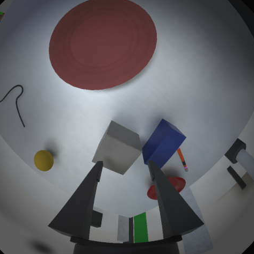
If you measured from the camera, how much farther would the ball seen at (43, 160) be than the block seen at (118, 148)? Answer: ~38 mm
From the camera, how far is the plate seen at (102, 43)? Answer: ~143 mm
Which has more distance from the camera: the pen seen at (182, 159) or the spot at (97, 215)? Answer: the spot at (97, 215)
Compare the depth of the spot at (179, 68) and the spot at (21, 136). Which is farther? Answer: the spot at (21, 136)
How far away from the viewer does the spot at (25, 129) sit? Answer: ~209 mm
What's the camera's distance to the spot at (149, 48)? Answer: ~138 mm
I need to know if the spot at (81, 145) is closer than 290 mm to the camera. Answer: yes
